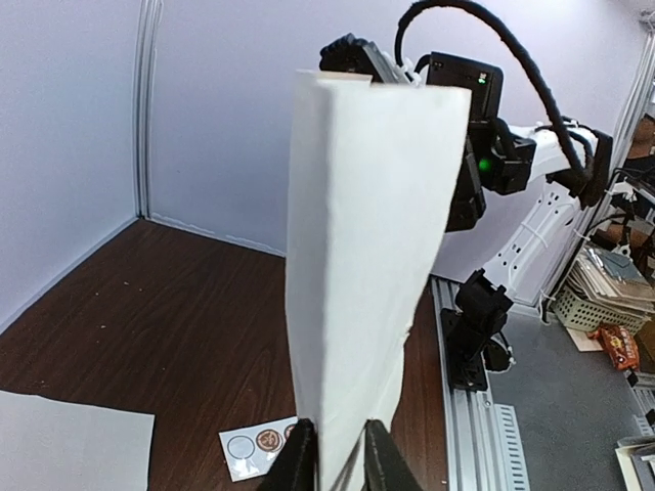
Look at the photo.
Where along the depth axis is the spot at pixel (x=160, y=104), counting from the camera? 65.8 centimeters
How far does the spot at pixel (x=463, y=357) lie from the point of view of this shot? 54.8 centimeters
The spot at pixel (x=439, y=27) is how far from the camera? 51.1 centimeters
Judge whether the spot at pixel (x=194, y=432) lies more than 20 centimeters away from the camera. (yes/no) yes
